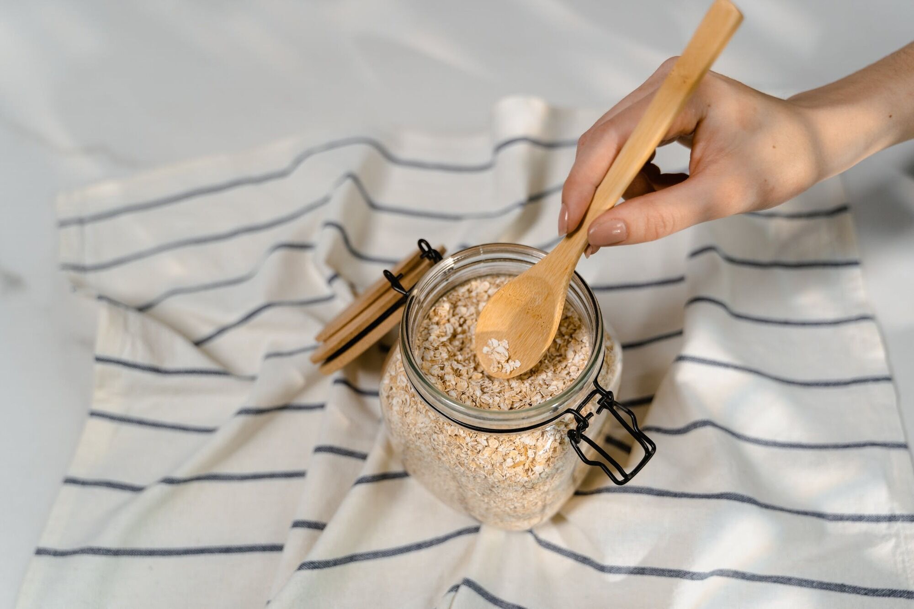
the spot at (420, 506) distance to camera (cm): 61.0
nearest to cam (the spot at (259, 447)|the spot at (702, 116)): spot at (702, 116)
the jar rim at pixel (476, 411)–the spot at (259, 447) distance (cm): 19.3
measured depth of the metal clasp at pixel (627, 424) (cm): 52.9
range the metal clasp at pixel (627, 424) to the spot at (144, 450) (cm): 28.0
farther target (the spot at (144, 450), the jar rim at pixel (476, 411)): spot at (144, 450)
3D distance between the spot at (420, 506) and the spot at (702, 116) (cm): 25.0
